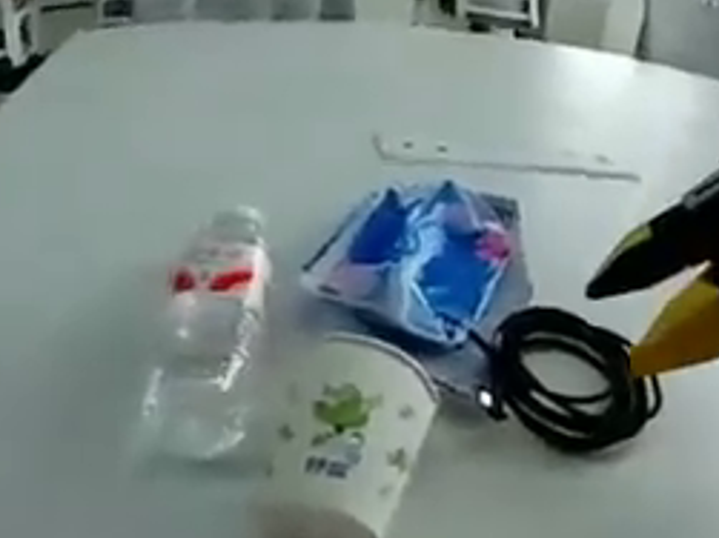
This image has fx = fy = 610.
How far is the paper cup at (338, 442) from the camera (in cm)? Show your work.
Physical size ≈ 5.7 cm
Edge pixels: (279, 419), (410, 470)
Size in pixels = sqrt((410 - 279)^2 + (470 - 419)^2) = 141 px
Depth = focal length * physical size / size in pixels = 610 * 5.7 / 141 = 24.7 cm
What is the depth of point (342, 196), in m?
0.492
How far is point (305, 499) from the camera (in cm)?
21.9
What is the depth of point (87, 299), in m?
0.375
